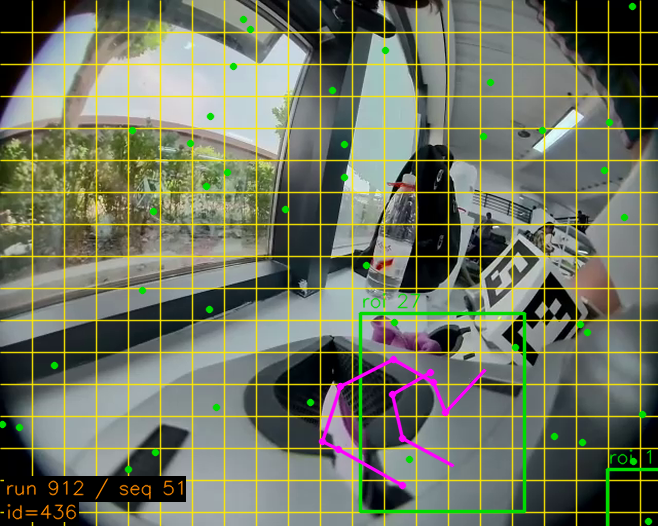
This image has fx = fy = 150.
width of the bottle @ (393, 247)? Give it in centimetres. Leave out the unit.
8.8
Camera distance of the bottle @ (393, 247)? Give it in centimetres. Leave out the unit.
34.2
